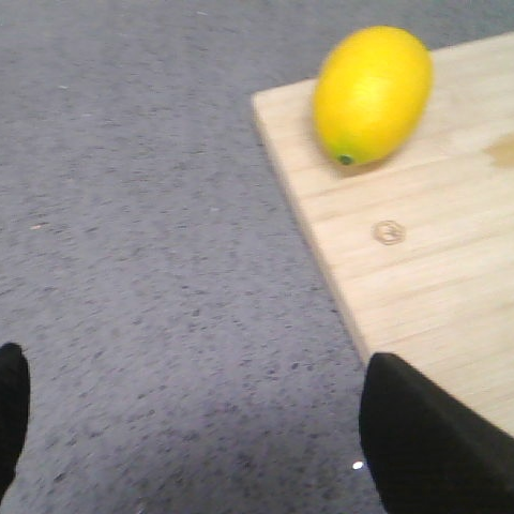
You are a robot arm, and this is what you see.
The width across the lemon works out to 2.4 inches.
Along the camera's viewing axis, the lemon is 11.1 inches out.
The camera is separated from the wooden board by 11.5 inches.
